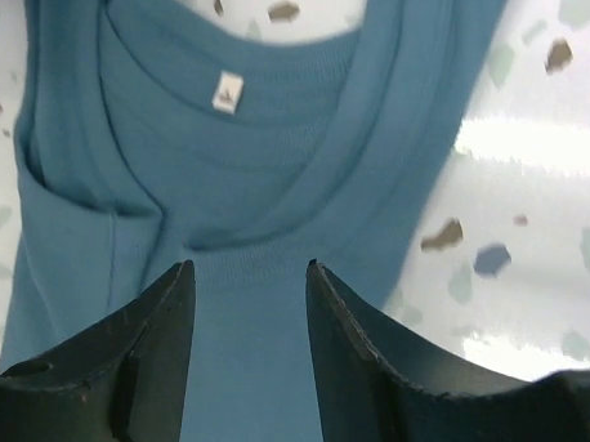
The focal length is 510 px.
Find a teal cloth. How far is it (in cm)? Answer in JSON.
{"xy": [244, 155], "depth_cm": 23.9}
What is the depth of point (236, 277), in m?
0.25
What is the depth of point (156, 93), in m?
0.24
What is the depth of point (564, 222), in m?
0.21
